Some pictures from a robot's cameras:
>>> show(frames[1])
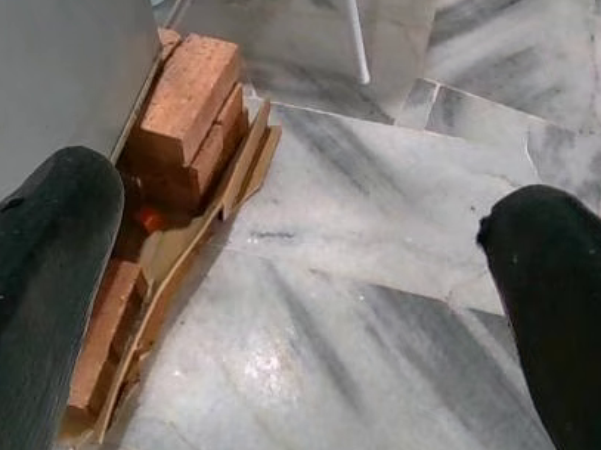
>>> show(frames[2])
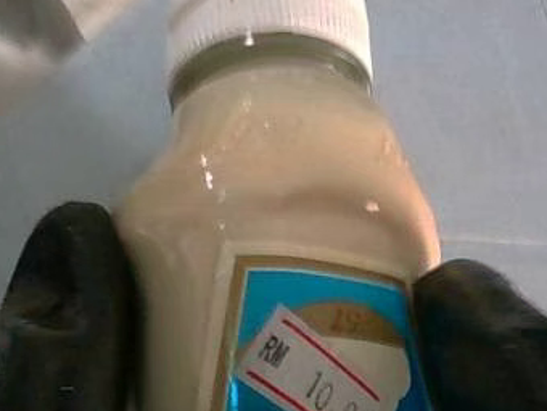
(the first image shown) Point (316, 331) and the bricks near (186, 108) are fifteen inches apart.
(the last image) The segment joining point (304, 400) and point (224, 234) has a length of one inch.
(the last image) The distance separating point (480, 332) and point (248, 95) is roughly two inches.
